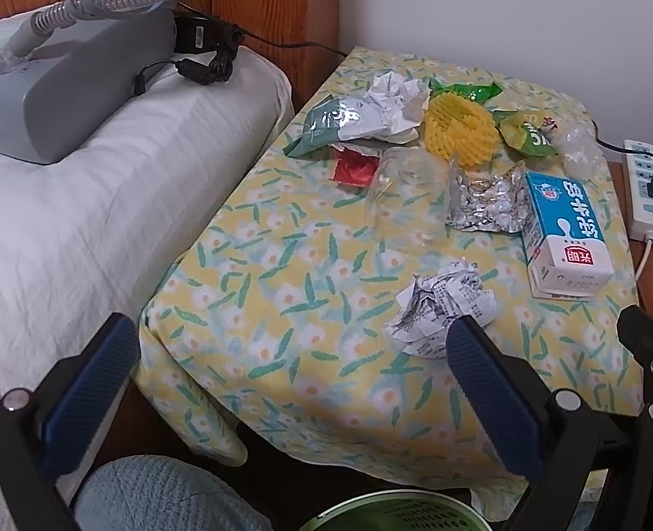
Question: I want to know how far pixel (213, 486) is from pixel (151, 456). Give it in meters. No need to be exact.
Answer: 0.05

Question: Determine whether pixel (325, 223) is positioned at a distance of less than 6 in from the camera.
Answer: no

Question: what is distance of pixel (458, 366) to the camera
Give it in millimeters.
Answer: 108

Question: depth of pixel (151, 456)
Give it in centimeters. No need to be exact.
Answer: 25

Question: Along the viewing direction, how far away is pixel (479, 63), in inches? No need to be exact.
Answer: 20

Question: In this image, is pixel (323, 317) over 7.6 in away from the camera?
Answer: yes

